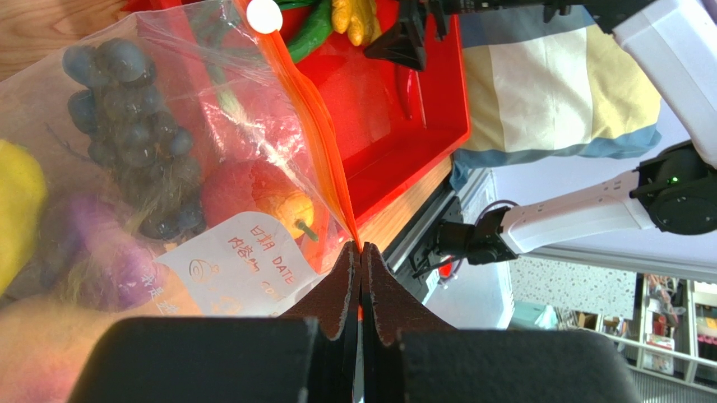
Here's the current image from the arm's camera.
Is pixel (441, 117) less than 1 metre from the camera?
Yes
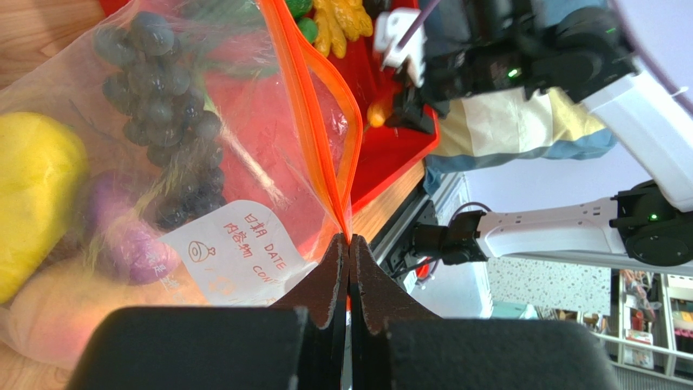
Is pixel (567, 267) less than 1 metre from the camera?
No
